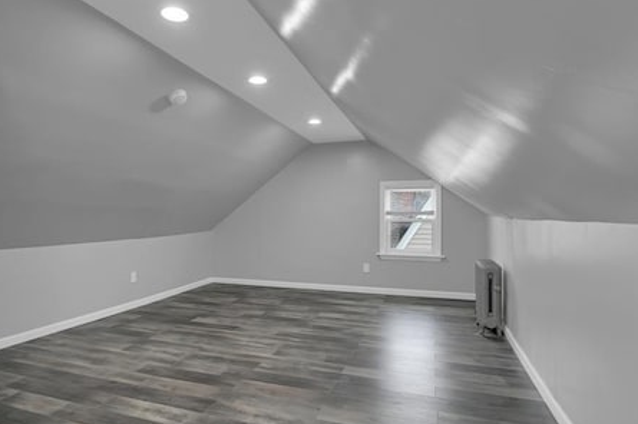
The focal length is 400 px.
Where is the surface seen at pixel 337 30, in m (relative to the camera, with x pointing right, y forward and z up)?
(0.06, 1.40, 0.62)

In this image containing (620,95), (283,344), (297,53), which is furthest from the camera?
(283,344)

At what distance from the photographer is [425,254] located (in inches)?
225

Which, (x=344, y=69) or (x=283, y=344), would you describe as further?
(x=283, y=344)

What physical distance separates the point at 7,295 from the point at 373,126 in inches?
137

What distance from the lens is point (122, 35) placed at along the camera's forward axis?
91.8 inches

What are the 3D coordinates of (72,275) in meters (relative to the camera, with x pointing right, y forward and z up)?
(-2.50, 3.89, -0.65)

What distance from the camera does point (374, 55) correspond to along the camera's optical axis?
4.49 ft

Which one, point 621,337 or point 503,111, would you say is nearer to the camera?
point 503,111

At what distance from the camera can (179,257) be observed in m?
5.65

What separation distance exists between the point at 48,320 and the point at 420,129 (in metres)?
3.69

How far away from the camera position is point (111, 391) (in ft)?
8.21

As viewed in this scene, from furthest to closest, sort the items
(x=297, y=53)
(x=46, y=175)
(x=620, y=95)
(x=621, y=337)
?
(x=46, y=175) → (x=297, y=53) → (x=621, y=337) → (x=620, y=95)

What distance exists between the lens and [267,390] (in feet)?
8.60

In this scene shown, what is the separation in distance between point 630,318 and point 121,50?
2.86 metres

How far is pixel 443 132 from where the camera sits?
1885mm

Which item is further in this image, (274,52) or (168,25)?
(274,52)

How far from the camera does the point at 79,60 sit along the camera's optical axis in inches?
90.8

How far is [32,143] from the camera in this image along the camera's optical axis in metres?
2.61

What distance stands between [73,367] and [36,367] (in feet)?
0.88

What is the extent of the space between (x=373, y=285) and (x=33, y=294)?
4.15 m

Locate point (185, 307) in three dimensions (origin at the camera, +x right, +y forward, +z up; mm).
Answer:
(-1648, 4825, -1174)

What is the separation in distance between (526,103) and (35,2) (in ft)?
7.16
